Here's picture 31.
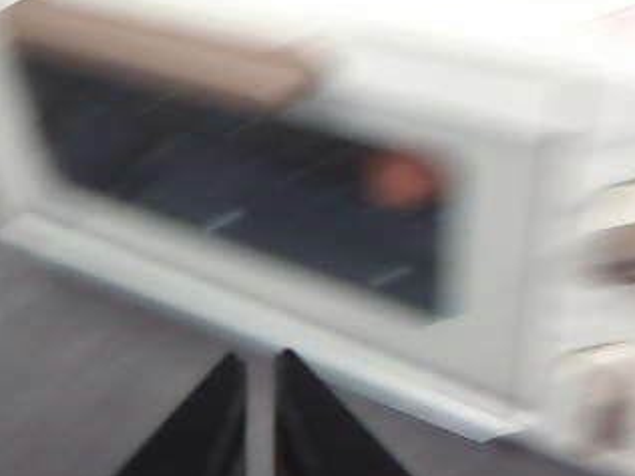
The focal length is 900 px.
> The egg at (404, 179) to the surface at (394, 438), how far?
Roughly 14.3 cm.
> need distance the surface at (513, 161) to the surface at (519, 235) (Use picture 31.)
Roughly 3.2 cm.
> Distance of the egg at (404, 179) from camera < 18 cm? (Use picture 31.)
No.
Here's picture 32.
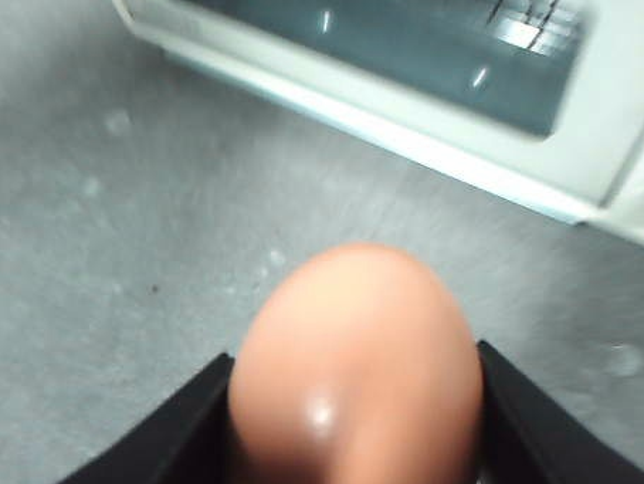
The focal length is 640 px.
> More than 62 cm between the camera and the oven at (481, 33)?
No.
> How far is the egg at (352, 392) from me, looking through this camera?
Roughly 8.9 cm.
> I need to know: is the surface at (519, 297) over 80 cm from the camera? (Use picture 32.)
No.
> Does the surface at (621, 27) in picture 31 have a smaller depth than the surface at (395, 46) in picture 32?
Yes.
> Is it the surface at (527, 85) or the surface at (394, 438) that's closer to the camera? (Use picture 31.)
The surface at (527, 85).
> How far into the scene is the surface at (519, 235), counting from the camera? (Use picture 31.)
Roughly 31.4 cm.
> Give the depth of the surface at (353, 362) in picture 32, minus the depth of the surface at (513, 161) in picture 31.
-20.2 cm.
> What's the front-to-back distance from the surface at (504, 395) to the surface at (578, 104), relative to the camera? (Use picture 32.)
Roughly 15.0 cm.
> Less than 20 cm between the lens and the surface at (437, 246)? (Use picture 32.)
No.
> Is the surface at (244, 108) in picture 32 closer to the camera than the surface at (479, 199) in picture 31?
No.
